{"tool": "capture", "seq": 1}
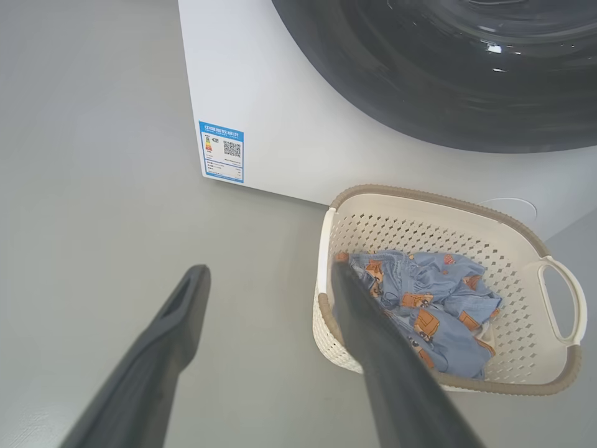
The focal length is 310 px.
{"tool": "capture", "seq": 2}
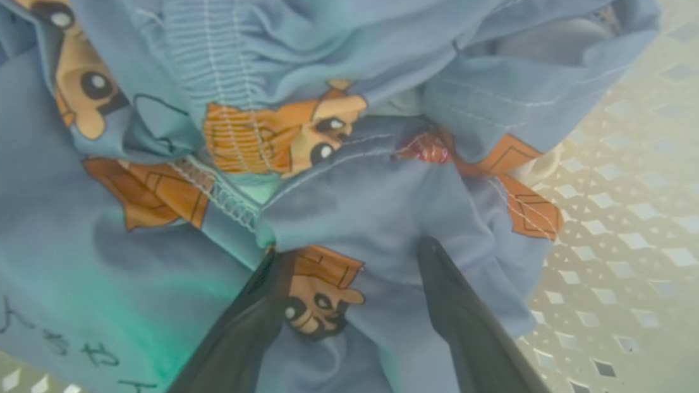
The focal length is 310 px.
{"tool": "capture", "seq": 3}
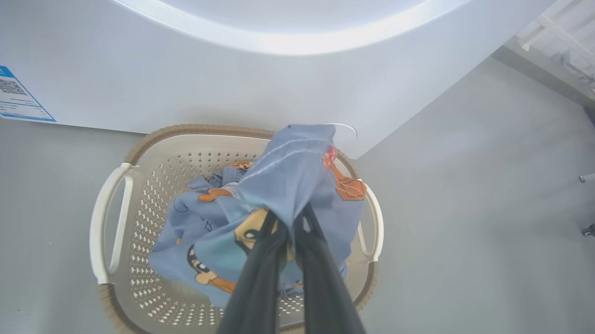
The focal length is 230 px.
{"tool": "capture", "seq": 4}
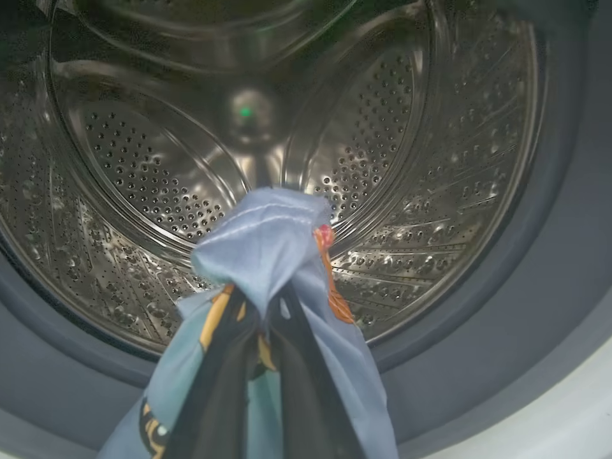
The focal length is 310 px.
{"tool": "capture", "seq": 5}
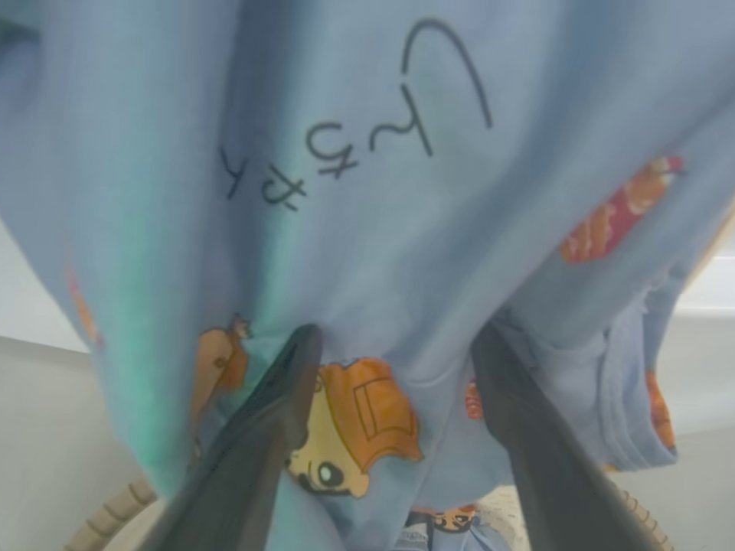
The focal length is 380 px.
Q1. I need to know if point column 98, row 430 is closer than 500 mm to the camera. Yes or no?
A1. yes

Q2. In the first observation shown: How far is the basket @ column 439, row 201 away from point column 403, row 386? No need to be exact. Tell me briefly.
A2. Looks like 381 mm.

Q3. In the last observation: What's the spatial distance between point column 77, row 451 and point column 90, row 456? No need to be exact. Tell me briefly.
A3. Around 8 mm.

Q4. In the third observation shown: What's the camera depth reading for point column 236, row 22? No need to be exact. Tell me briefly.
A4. The depth is 217 mm.

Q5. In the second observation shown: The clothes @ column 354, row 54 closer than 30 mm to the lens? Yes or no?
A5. no

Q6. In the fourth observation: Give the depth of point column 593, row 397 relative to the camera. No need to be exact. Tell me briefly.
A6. 173 mm, roughly.

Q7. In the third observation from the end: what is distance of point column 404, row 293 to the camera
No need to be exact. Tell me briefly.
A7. That's 414 mm.

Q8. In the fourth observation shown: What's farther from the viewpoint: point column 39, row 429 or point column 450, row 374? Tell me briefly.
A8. Point column 450, row 374, I'd say.

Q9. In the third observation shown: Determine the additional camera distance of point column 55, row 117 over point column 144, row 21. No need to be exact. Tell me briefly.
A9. Estimated 101 mm.

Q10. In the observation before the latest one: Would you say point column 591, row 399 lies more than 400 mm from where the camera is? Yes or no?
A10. no

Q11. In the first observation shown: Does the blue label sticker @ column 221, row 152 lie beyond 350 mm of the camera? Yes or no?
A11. yes

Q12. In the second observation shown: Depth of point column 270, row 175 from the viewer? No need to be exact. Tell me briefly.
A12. Roughly 79 mm.

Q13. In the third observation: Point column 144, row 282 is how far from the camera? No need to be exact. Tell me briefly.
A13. The depth is 244 mm.

